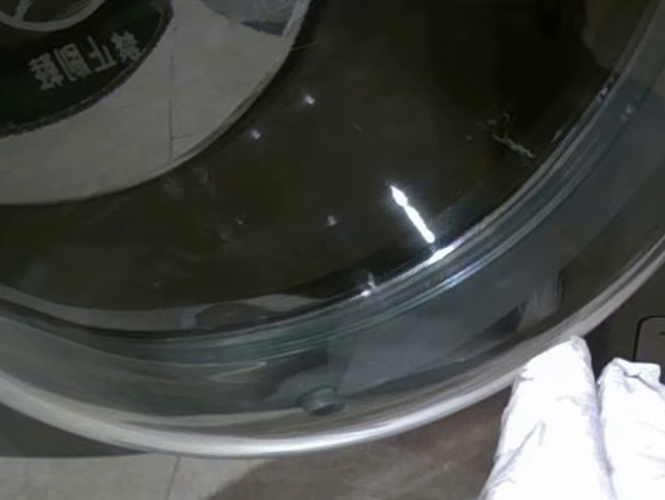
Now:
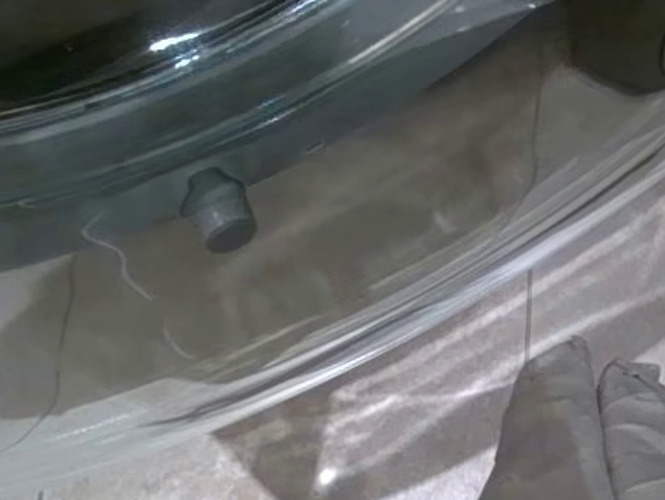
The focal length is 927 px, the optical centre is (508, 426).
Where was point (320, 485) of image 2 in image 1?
out of view
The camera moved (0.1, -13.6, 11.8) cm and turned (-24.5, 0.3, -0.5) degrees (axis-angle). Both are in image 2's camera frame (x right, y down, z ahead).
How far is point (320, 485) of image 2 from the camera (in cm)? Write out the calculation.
Match in image 1: out of view, so can't triangulate
Depth ≈ 65.4 cm
